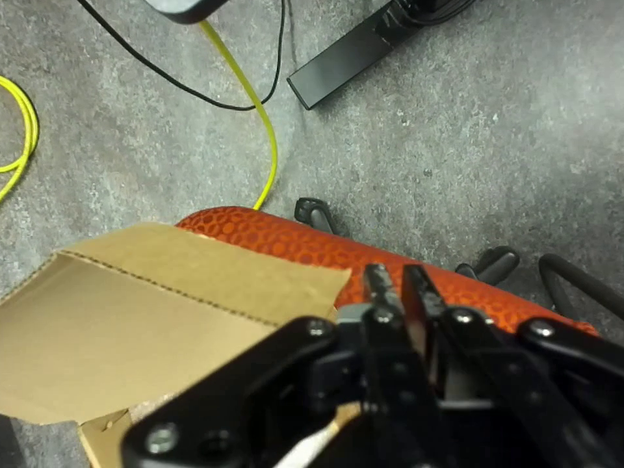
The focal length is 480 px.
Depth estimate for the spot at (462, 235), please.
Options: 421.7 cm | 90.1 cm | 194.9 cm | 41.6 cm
90.1 cm
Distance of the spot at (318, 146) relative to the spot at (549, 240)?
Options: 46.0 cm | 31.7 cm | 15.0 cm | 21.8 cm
46.0 cm
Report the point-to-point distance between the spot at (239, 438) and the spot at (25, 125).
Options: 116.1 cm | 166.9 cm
116.1 cm
